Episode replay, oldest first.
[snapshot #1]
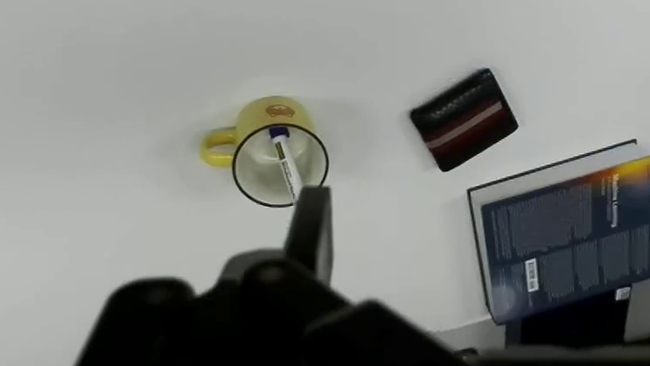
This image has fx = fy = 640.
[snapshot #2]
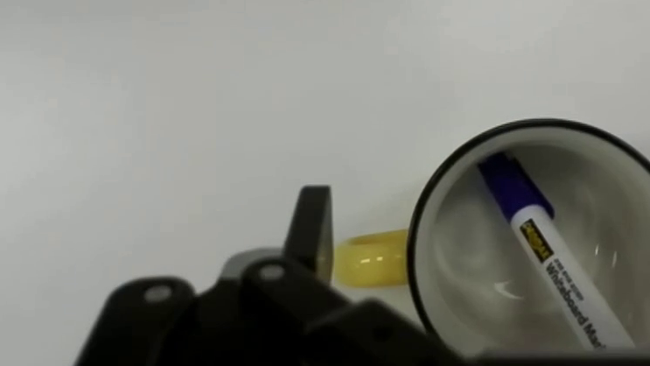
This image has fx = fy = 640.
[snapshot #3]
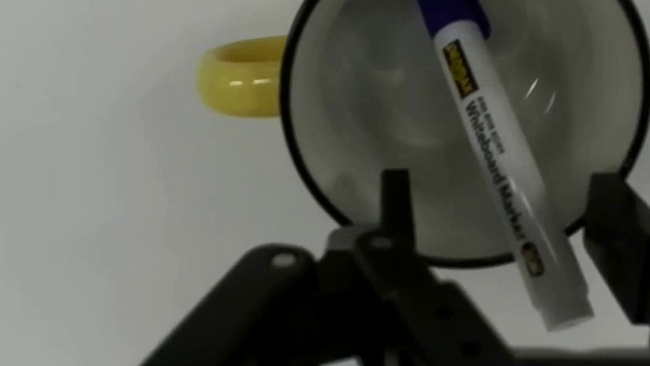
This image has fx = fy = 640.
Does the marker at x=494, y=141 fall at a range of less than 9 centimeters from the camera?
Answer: no
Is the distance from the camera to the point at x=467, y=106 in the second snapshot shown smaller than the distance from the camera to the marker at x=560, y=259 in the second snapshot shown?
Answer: no
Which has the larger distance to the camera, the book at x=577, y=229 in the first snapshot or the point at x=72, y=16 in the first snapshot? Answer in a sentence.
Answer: The book at x=577, y=229 in the first snapshot sits farther back.
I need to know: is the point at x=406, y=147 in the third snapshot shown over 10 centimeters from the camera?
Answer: yes
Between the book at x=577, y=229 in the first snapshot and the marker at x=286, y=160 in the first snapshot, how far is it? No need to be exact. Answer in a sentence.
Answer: It's about 40 centimeters.
